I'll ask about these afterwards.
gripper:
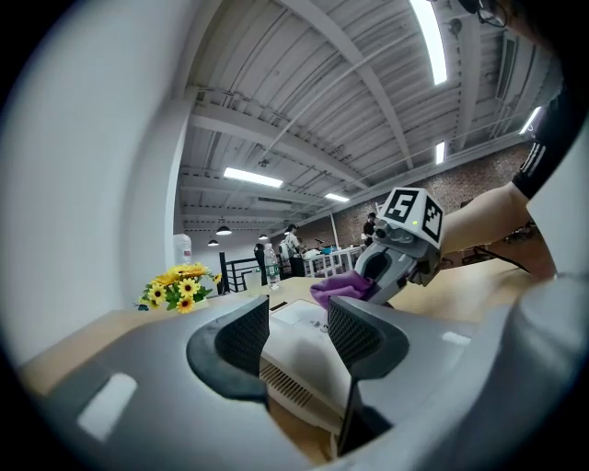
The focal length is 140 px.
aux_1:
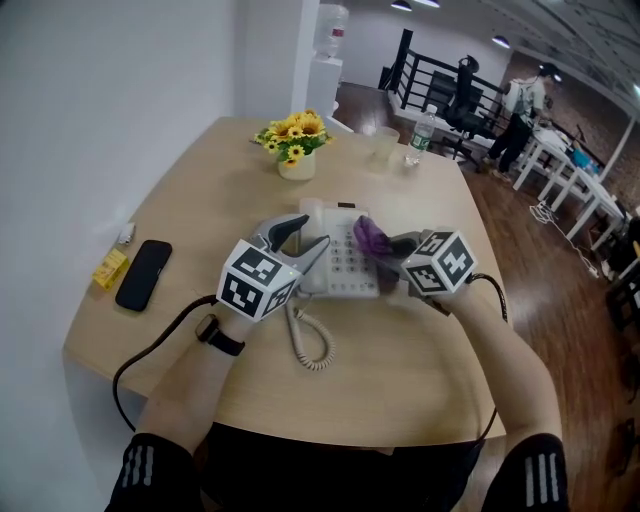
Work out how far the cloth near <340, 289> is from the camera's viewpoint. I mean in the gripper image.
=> 0.18 meters
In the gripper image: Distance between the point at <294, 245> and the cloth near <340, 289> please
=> 3.05 meters
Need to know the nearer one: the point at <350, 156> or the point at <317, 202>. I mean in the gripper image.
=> The point at <350, 156>
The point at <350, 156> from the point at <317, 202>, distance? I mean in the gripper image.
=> 2.16 meters
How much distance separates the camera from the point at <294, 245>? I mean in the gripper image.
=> 3.22 meters
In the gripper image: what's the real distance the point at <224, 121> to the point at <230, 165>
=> 1.49 meters
